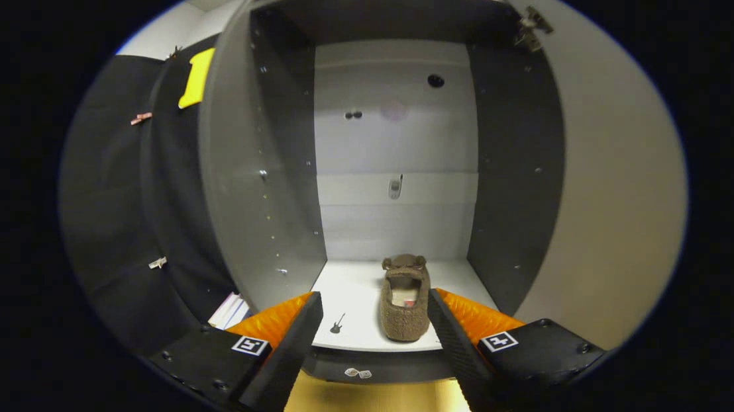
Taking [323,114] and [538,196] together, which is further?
[323,114]

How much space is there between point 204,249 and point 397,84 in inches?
31.03

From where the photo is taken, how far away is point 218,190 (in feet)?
0.541

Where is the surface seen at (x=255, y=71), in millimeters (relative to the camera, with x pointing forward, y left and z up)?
(190, 140, 190)

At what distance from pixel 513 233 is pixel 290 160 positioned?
373mm

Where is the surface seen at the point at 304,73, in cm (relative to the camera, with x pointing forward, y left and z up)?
(34.1, 12.7, 30.1)

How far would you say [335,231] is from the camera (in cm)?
48.1

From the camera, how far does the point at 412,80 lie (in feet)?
1.244

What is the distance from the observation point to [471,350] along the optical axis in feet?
0.212

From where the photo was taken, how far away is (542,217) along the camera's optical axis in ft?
0.663

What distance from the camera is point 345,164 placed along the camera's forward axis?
440 mm

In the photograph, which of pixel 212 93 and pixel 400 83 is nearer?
pixel 212 93

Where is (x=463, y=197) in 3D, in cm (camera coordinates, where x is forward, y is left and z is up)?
(42.9, -20.4, 2.1)

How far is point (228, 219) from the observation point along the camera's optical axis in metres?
0.179

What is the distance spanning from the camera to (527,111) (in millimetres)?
206

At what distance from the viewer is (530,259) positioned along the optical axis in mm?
219

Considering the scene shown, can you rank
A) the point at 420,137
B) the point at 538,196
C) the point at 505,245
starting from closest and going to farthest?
the point at 538,196, the point at 505,245, the point at 420,137

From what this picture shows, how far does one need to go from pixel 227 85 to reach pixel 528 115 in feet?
1.185

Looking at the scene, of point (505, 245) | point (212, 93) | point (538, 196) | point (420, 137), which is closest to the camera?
point (212, 93)

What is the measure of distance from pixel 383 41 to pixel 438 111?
0.242 m

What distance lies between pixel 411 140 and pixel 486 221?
0.787 feet

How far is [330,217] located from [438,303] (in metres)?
0.378

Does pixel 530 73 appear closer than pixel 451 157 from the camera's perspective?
Yes
